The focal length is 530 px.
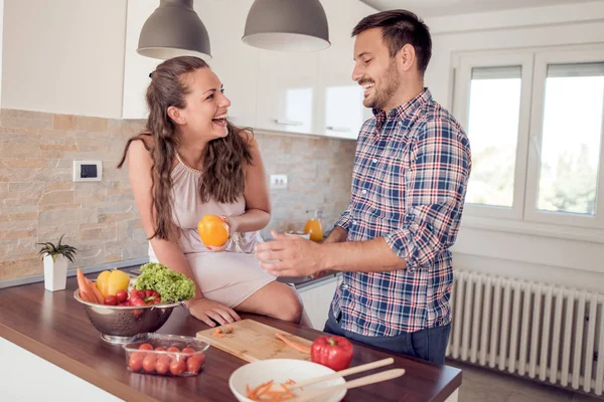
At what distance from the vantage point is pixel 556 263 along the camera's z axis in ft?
11.5

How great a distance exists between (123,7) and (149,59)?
31cm

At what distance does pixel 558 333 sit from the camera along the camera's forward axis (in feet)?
11.1

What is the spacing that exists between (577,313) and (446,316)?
2.22 m

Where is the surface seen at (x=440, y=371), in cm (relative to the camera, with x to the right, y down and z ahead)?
(36, 44, 138)

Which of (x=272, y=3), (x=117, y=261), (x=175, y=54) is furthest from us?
(x=117, y=261)

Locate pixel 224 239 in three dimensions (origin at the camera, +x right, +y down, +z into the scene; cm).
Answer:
(-23, 11, 157)

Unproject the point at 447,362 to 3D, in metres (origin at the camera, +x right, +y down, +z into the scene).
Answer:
(1.04, 1.16, 3.82)

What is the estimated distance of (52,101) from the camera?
6.84 feet

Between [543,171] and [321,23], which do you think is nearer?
[321,23]

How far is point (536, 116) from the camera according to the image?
3.60m

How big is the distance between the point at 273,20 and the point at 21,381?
133 cm

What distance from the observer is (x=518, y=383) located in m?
3.57

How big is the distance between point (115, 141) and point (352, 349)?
149 cm

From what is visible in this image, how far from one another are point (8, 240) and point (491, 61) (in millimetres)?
3193

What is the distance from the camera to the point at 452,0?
3.42 meters

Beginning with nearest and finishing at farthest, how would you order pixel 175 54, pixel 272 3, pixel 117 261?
pixel 272 3
pixel 175 54
pixel 117 261

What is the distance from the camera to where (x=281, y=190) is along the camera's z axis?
336 cm

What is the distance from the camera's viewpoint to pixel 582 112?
3.48 meters

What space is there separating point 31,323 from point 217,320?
1.85 ft

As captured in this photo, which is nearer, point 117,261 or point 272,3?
point 272,3

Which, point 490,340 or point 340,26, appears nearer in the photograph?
point 340,26

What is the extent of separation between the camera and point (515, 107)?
3.71 meters
